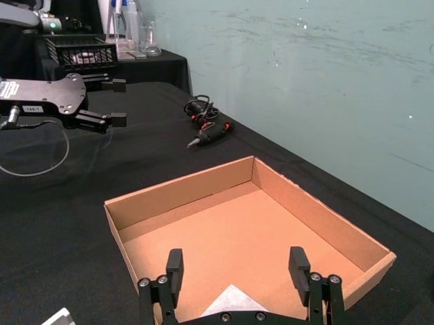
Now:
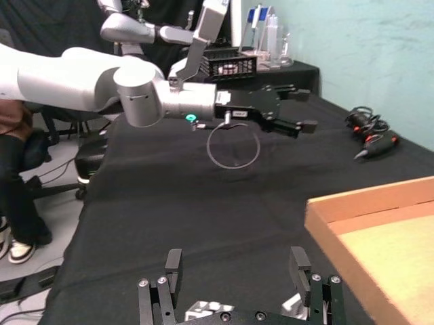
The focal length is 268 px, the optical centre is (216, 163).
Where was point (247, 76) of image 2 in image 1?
[107, 65]
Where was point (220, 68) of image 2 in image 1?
[74, 56]
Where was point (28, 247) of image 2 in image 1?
out of view
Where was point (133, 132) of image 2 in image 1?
out of view
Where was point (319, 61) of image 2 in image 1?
[185, 52]
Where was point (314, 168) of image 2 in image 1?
[143, 163]
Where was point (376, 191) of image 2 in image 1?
[184, 182]
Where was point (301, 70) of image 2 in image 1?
[167, 59]
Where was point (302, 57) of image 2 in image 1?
[171, 47]
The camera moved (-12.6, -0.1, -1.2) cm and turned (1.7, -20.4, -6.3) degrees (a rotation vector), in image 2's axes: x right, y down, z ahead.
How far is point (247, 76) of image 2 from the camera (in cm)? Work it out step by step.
Same point in image 1: (107, 65)
Lens distortion: small
Without the rotation = (107, 65) rotated by (-1.7, 20.4, 6.3) degrees = (218, 75)
Shift in x = 218 − 247 = -29 px
Pixels from centre = 218 − 216 = 2 px
Depth = (focal length × move right − pixels from centre × move ahead) ÷ shift = (268 × (-12.6) − 2 × (-1.2)) ÷ (-29) = (-3376.8 − (-2.4)) ÷ (-29) = -3374.4 ÷ (-29) = 116.4 cm
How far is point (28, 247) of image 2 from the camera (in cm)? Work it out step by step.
Same point in image 1: out of view, so can't triangulate
Depth by eye ≈ 122.2 cm
